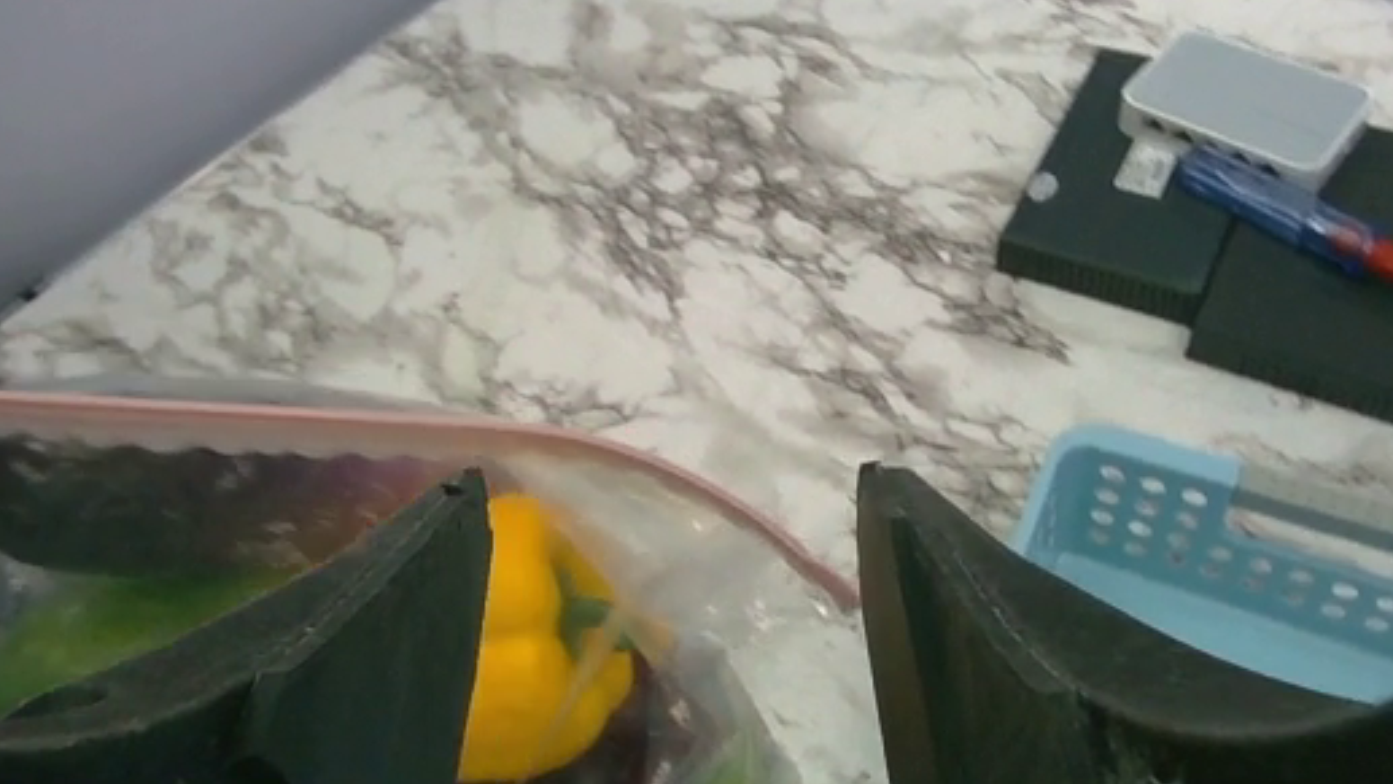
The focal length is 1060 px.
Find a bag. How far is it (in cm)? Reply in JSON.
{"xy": [44, 537], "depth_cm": 23.5}
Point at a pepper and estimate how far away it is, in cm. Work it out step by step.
Location: (553, 682)
Edge pixels: (540, 772), (567, 539)
Size in pixels = √((567 - 540)² + (772 - 539)²) = 235 px
Physical size ≈ 5.8 cm
Distance = focal length × physical size / size in pixels = 1060 × 5.8 / 235 = 26.2 cm
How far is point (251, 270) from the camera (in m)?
0.658
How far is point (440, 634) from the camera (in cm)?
12.1
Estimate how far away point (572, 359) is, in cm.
56.8
